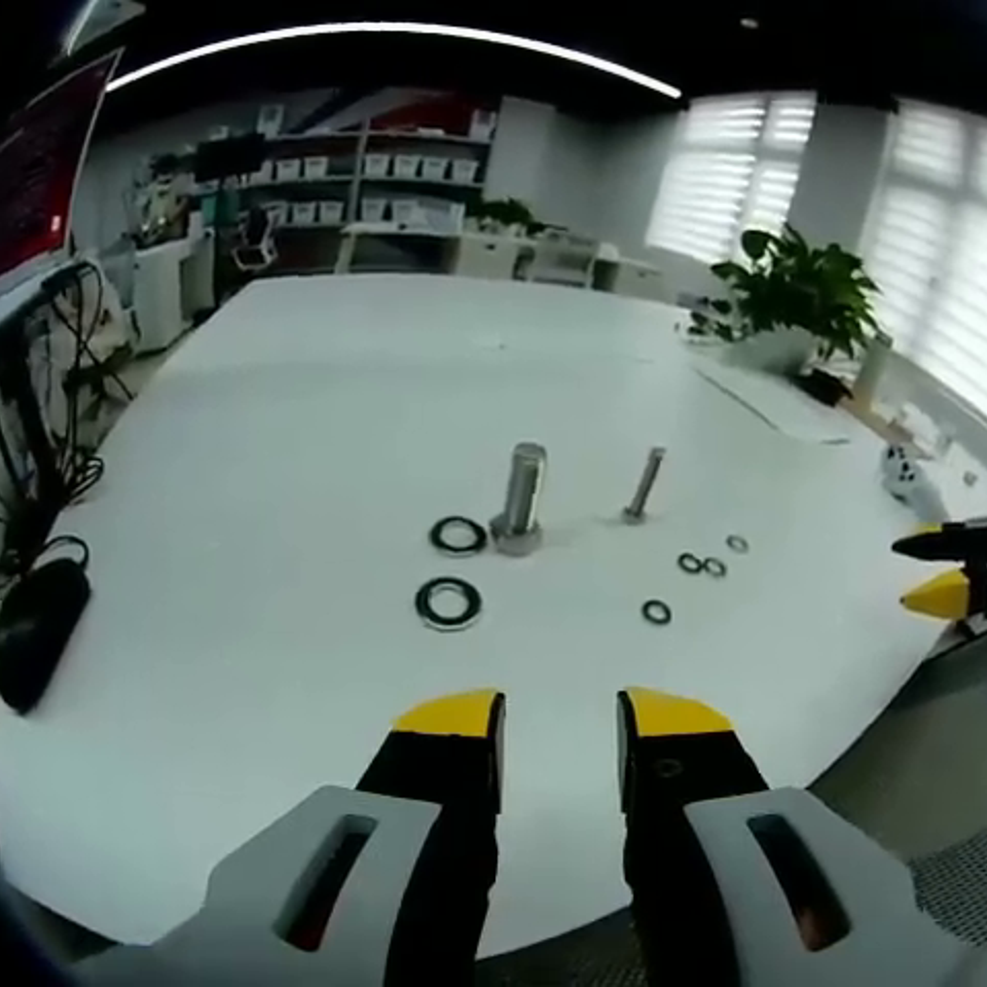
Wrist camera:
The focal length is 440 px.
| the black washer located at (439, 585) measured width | 1.4 inches |
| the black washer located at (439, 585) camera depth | 9.5 inches |
